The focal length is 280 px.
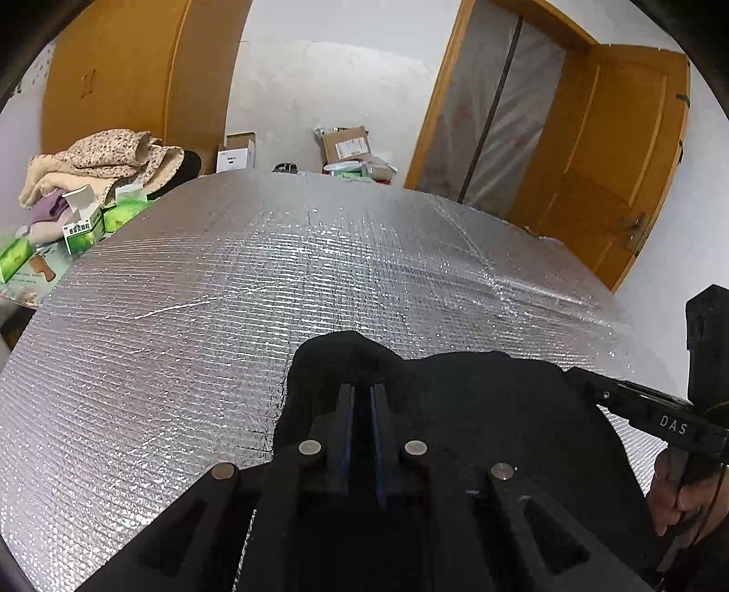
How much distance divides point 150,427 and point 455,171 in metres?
1.84

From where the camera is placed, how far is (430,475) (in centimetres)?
6.5

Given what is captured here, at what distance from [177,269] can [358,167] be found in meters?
1.05

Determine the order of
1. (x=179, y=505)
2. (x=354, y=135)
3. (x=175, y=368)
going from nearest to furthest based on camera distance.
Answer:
1. (x=179, y=505)
2. (x=175, y=368)
3. (x=354, y=135)

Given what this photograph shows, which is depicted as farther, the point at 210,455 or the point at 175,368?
the point at 175,368

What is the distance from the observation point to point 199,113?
0.74m

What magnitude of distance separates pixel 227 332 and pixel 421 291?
17.0cm

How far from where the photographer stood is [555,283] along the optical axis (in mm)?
379

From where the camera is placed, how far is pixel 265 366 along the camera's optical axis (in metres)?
0.16

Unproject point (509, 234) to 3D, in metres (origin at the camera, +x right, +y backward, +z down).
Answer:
(0.295, -0.490, -0.169)

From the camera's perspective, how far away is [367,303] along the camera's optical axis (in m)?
0.22

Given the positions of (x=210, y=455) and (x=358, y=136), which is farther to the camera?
(x=358, y=136)

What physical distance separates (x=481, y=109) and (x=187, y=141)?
1560 millimetres

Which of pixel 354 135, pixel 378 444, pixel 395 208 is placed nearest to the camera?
pixel 378 444

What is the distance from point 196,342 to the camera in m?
0.16

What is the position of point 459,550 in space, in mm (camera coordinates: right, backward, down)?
(20, -40, 48)

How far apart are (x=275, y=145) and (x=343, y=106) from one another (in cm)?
38.1

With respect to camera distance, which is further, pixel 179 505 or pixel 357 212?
pixel 357 212

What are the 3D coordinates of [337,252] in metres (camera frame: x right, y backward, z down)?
(-0.024, -0.272, -0.066)

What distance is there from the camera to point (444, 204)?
512 mm

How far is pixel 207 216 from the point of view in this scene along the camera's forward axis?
28.4 centimetres

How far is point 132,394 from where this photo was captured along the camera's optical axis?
0.389ft

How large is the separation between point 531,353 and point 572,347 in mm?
87
